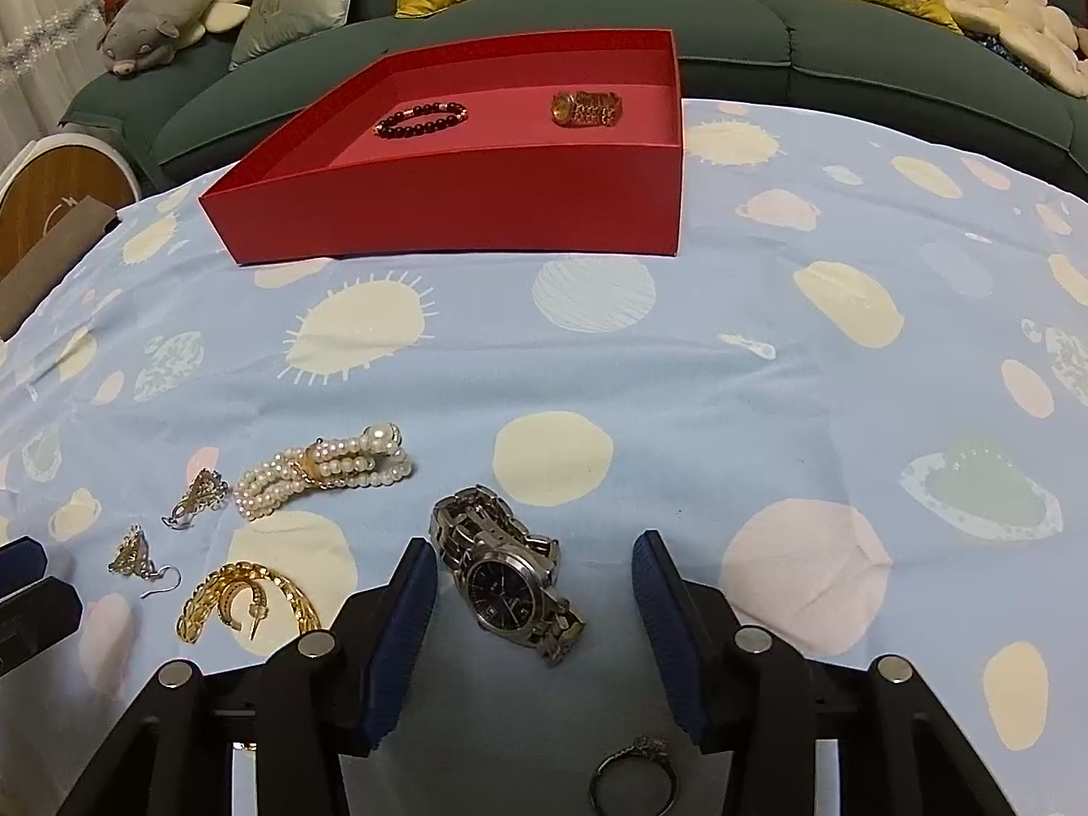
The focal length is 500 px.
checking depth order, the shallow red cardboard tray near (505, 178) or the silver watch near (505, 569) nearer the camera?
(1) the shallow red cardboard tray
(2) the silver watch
(2) the silver watch
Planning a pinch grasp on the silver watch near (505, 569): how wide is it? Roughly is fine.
3 centimetres
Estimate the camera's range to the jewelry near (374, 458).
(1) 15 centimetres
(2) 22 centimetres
(1) 15 centimetres
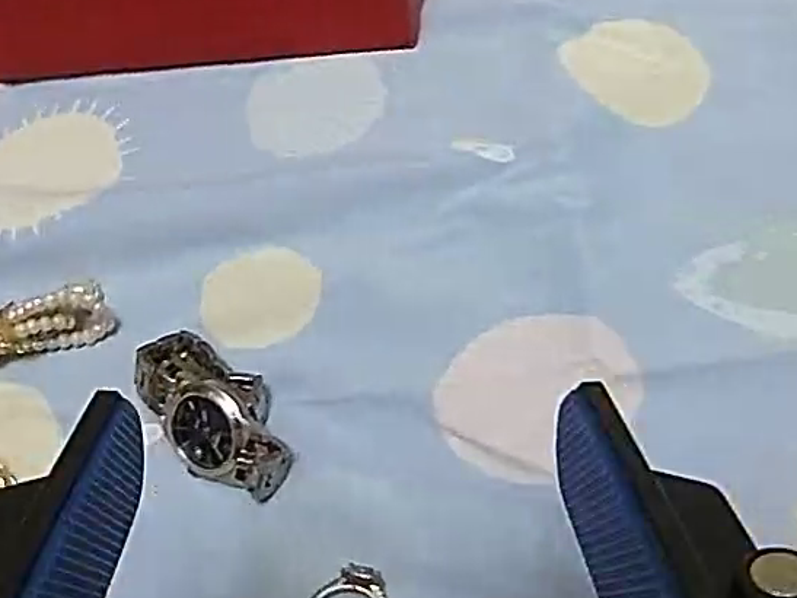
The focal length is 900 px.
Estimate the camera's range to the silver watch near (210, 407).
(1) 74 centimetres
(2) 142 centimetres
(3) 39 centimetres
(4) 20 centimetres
(4) 20 centimetres
